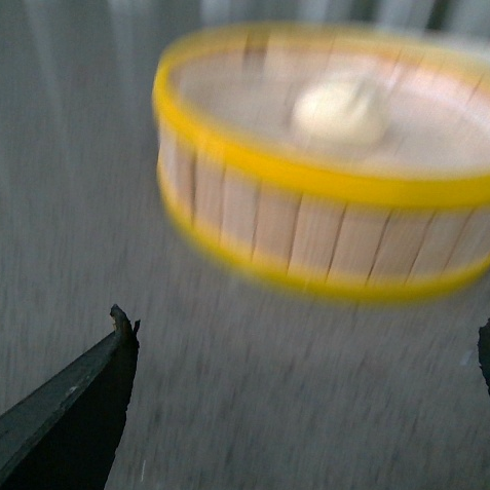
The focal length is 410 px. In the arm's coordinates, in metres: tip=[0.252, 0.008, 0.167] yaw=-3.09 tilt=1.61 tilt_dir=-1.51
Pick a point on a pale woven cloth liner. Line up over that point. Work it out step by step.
Pale woven cloth liner: at (451, 130)
Where the gripper would land: (289, 483)
Offset right in the image ≈ 0.117 m
Offset up in the image ≈ 0.209 m
Image right, in the arm's axes = (cos(yaw), sin(yaw)) = (cos(-3.09), sin(-3.09)) = (-0.999, -0.052)
Image up, in the arm's axes = (-sin(yaw), cos(yaw)) = (0.052, -0.999)
Move = offset right · image right + offset up · image up = 0.117 · (-0.999, -0.052) + 0.209 · (0.052, -0.999) = (-0.106, -0.215) m
Target = tip + move = (0.252, 0.008) + (-0.106, -0.215) = (0.146, -0.207) m
Distance to move = √((-0.106)² + (-0.215)²) = 0.240 m
Lined up to begin with (within 0.02 m)? 0.240 ≥ 0.02, so no
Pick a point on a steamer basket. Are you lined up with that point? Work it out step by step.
Steamer basket: at (406, 218)
Where the gripper would land: (289, 483)
Offset right in the image ≈ 0.042 m
Offset up in the image ≈ 0.063 m
Image right, in the arm's axes = (cos(yaw), sin(yaw)) = (cos(-3.09), sin(-3.09)) = (-0.999, -0.052)
Image up, in the arm's axes = (-sin(yaw), cos(yaw)) = (0.052, -0.999)
Move = offset right · image right + offset up · image up = 0.042 · (-0.999, -0.052) + 0.063 · (0.052, -0.999) = (-0.039, -0.065) m
Target = tip + move = (0.252, 0.008) + (-0.039, -0.065) = (0.213, -0.057) m
Distance to move = √((-0.039)² + (-0.065)²) = 0.076 m
Lined up (within 0.02 m)? 0.076 ≥ 0.02, so no
